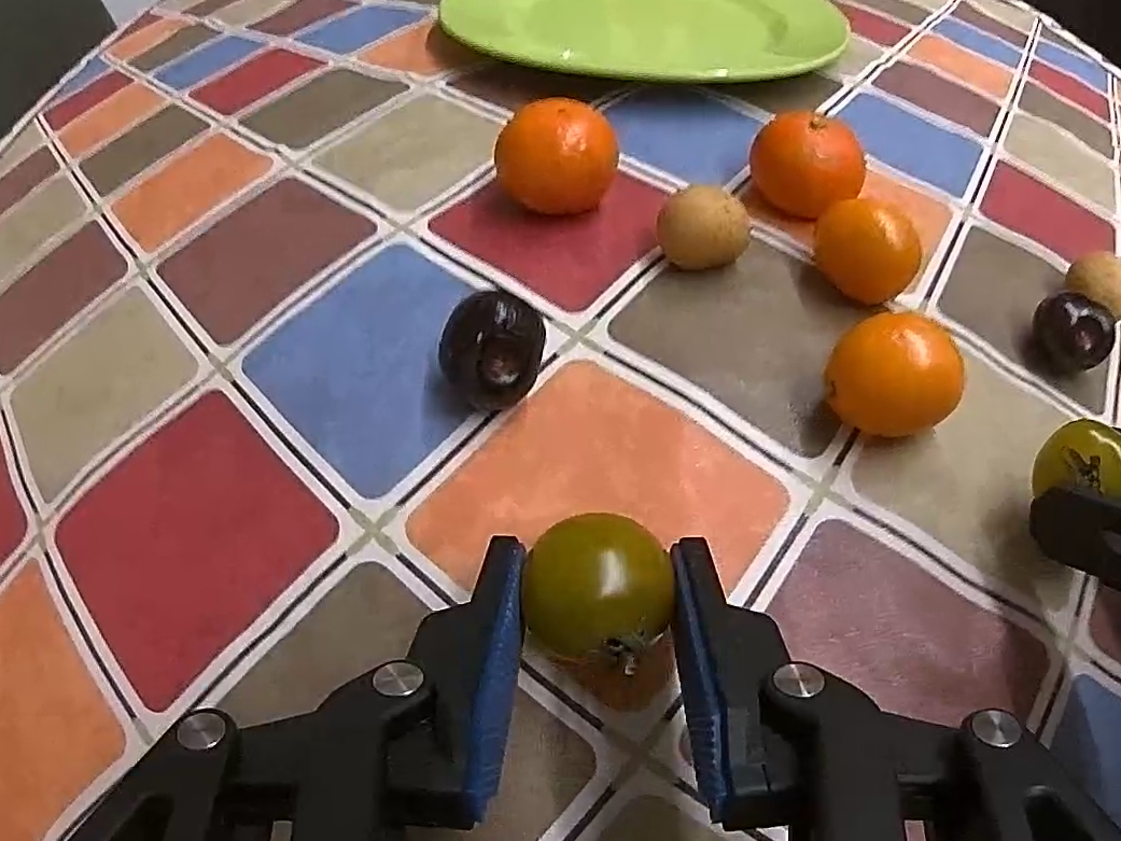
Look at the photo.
With two side-by-side cameras at this spot, which would have the smaller pixel offset between views: the green tomato seen at 594,582 or the orange seen at 559,144?
=> The orange
If the robot must leave behind whichever item appears nearer the bottom of the photo, which of the green tomato seen at 594,582 or the orange seen at 559,144 does it take?
=> The orange
Suppose a haze effect is added that grows stronger toward the bottom of the picture; which of the orange seen at 559,144 or the green tomato seen at 594,582 looks hazier?
=> The green tomato
